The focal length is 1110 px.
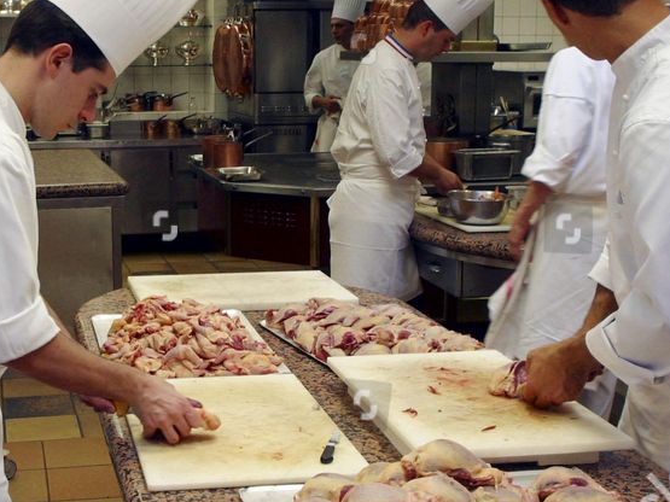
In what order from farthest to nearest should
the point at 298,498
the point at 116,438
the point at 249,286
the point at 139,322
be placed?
the point at 249,286 > the point at 139,322 > the point at 116,438 > the point at 298,498

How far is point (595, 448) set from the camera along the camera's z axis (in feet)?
6.86

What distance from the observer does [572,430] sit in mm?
2164

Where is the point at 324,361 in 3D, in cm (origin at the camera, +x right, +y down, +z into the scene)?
(-3, 26, 268)

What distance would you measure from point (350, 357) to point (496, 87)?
6.98 meters

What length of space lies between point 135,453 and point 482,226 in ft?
10.3

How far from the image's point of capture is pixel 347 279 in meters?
5.27

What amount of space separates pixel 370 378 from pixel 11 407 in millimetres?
3587

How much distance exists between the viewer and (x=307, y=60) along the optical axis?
10.3 meters

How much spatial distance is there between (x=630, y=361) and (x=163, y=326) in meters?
1.14

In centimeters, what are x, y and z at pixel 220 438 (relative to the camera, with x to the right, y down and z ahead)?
(-22, 35, 208)

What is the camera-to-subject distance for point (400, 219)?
17.0 ft

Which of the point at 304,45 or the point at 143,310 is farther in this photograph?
the point at 304,45

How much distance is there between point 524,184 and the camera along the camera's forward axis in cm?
624

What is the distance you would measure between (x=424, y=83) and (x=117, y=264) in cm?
535

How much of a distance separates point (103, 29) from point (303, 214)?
5505 mm

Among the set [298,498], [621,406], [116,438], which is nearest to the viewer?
[298,498]

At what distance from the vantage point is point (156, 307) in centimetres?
289

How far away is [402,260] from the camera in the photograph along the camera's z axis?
5.26m

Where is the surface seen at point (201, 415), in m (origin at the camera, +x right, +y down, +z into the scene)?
(-0.25, 0.31, 2.07)

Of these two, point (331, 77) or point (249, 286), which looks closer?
point (249, 286)

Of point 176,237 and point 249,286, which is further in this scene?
point 176,237

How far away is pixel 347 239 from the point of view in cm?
528
